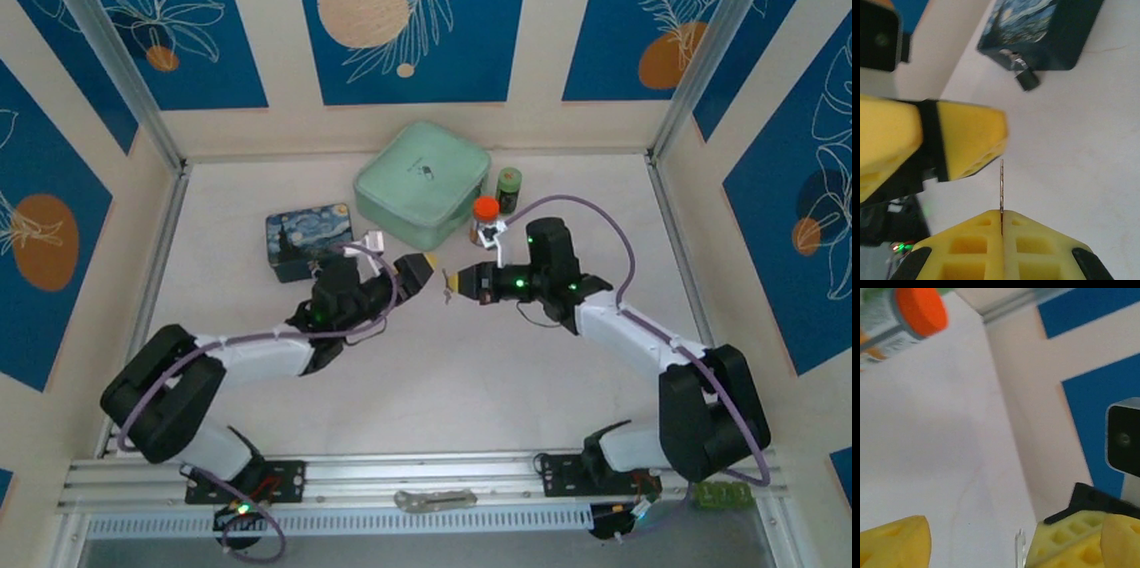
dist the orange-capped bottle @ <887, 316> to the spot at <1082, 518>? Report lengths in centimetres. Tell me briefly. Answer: Just about 22.1 cm.
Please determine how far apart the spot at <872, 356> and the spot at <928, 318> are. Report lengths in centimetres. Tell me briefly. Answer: About 7.1 cm.
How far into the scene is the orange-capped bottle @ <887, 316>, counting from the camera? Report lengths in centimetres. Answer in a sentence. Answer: Its depth is about 25.6 cm.
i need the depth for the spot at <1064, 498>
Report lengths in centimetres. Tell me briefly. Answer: 67.5 cm from the camera.
